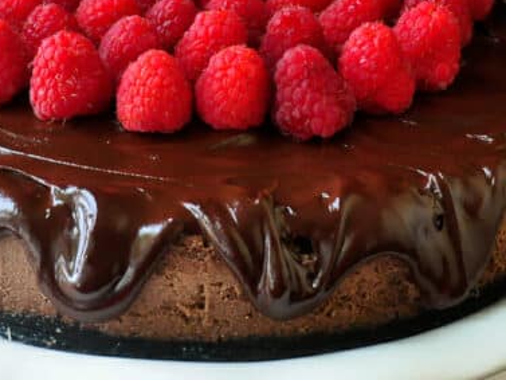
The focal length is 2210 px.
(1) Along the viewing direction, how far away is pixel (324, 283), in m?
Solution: 0.518 metres
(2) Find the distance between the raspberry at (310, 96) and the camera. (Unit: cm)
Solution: 53.8 centimetres
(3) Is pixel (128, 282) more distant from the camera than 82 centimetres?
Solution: No
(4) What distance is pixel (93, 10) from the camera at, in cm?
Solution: 57.1 centimetres
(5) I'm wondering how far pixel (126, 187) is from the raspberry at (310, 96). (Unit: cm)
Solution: 5.1 centimetres
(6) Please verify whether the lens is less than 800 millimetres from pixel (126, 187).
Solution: Yes
